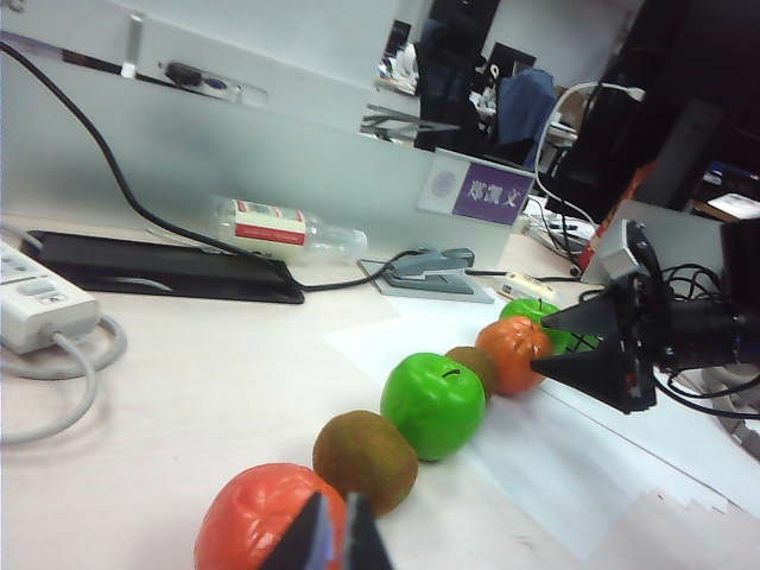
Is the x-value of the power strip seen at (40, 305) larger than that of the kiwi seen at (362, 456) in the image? No.
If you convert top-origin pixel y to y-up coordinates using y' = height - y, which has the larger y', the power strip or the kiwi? The power strip.
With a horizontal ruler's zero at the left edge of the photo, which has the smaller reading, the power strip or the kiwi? The power strip.
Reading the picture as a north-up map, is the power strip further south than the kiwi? No.
